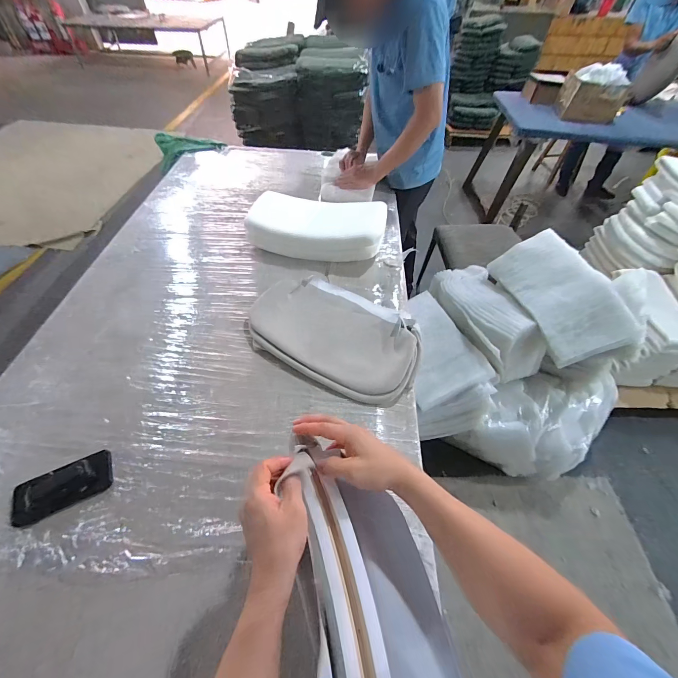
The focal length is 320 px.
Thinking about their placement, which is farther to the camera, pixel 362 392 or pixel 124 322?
pixel 124 322

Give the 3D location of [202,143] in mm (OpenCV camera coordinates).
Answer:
(-667, -954, 1552)

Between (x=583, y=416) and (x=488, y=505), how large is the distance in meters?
0.514

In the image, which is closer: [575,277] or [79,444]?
[79,444]

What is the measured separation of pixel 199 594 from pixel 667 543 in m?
1.718

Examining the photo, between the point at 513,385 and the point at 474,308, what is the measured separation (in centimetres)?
33.4

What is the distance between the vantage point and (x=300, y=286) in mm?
940

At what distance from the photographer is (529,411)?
1.174 metres

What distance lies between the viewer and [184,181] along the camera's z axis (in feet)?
4.514

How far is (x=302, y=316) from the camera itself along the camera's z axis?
2.897ft

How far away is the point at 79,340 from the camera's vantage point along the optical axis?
2.738ft

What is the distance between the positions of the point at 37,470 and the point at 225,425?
36.7 centimetres

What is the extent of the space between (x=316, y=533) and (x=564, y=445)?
118.4cm

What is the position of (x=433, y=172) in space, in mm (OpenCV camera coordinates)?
(399, -705, 1348)

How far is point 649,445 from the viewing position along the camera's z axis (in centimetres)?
141.8

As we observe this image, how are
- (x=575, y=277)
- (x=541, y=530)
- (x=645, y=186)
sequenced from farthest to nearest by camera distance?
(x=645, y=186) > (x=541, y=530) > (x=575, y=277)

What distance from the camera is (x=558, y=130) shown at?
6.303 feet

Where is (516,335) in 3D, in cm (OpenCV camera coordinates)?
(60.6, -1.3, 108.5)

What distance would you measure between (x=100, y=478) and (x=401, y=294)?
2.894 feet

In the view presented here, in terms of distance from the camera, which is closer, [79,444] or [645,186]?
[79,444]

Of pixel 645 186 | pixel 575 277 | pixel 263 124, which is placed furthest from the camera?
pixel 263 124

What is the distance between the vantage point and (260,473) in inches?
15.76

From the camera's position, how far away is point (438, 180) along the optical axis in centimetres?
234.5
